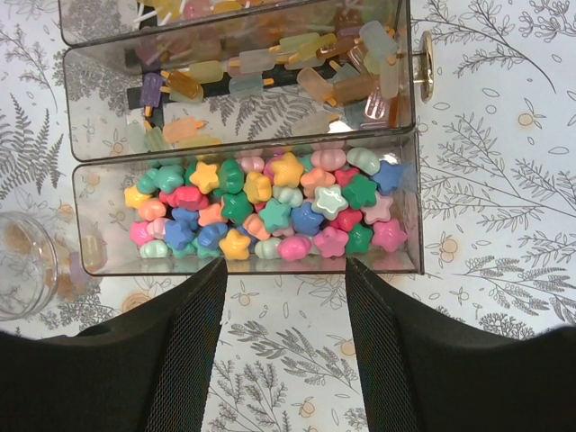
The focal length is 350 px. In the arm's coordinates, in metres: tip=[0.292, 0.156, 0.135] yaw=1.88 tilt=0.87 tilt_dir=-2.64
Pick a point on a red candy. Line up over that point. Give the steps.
Red candy: pixel (348, 218)
Spot straight below the gripper: (318, 244)
Error right in the image ≈ 0.020 m
Error up in the image ≈ 0.018 m
Image right, in the arm's axes = (cos(yaw), sin(yaw)) = (cos(1.88), sin(1.88)) = (-0.304, 0.953)
Image up, in the arm's axes = (-sin(yaw), cos(yaw)) = (-0.953, -0.304)
Move = error right · image right + error up · image up = 0.020 · (-0.304, 0.953) + 0.018 · (-0.953, -0.304) = (-0.023, 0.014) m
New position = tip + move = (0.292, 0.156) + (-0.023, 0.014) = (0.269, 0.170) m
Distance to move = √((-0.023)² + 0.014²) = 0.027 m
Lined up to begin with (within 0.02 m)? 0.027 ≥ 0.02, so no
